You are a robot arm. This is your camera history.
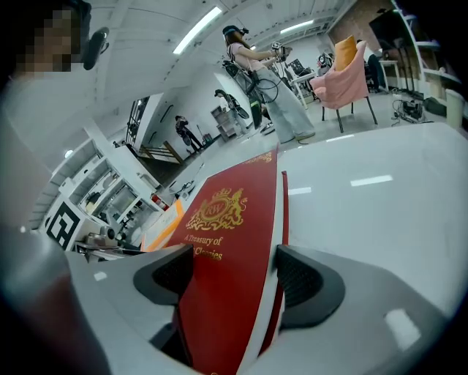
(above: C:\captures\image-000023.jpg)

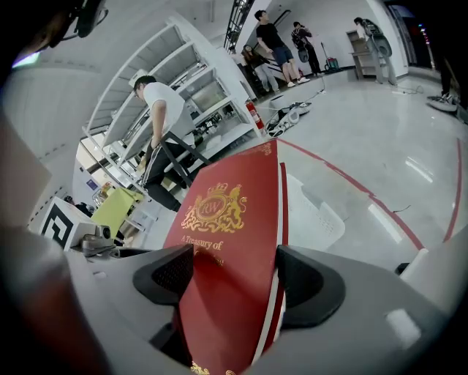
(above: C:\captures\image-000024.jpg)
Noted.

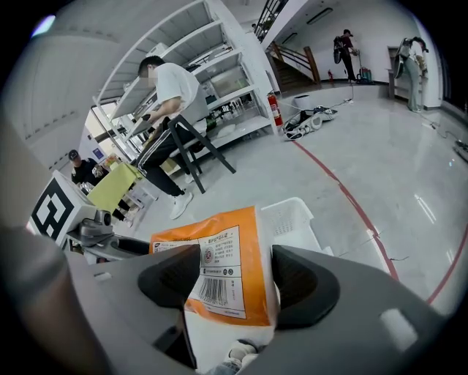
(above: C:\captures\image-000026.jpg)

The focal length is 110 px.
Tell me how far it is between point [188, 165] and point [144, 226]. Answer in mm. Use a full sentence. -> In the real scene, point [188, 165] and point [144, 226] are separated by 1062 millimeters, point to point.
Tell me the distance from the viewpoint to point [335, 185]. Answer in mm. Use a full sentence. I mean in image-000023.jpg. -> Point [335, 185] appears at a camera distance of 144 millimeters.
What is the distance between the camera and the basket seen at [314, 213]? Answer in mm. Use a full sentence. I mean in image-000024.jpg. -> The distance from the camera to the basket seen at [314, 213] is 274 millimeters.
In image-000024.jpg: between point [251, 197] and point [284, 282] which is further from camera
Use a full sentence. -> Looking at point [251, 197] and point [284, 282], the one further back is point [251, 197].
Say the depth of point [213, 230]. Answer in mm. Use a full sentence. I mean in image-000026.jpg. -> The camera sees point [213, 230] at a depth of 103 millimeters.
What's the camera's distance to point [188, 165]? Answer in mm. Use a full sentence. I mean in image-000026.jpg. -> The z-distance from the camera to point [188, 165] is 814 millimeters.
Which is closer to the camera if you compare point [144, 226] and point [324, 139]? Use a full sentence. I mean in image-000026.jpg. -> Of point [144, 226] and point [324, 139], nearest the camera position is point [324, 139].
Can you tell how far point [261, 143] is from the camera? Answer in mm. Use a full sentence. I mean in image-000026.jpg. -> Point [261, 143] appears at a camera distance of 1164 millimeters.
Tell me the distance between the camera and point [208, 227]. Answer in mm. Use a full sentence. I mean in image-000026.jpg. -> As far as I can tell, point [208, 227] is 107 millimeters from the camera.
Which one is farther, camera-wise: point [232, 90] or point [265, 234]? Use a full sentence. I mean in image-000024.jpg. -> Ranking point [232, 90] and point [265, 234] by depth, the farther comes out as point [232, 90].
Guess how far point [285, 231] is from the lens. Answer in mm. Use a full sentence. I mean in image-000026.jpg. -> The z-distance from the camera to point [285, 231] is 417 millimeters.
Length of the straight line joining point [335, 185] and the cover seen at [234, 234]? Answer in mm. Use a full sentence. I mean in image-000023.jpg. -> The segment joining point [335, 185] and the cover seen at [234, 234] has a length of 180 millimeters.
